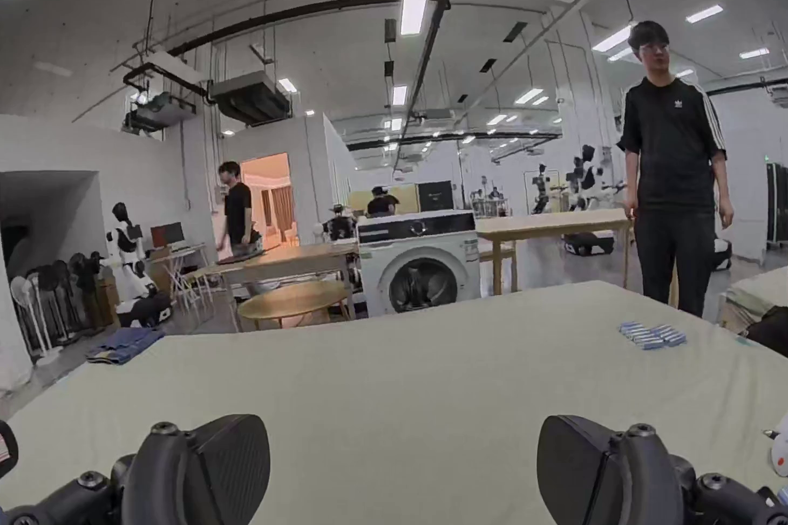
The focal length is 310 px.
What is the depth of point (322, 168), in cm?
596.2
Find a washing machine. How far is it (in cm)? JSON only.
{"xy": [421, 261], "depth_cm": 149.8}
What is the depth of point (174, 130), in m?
4.680
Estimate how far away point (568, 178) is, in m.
4.805
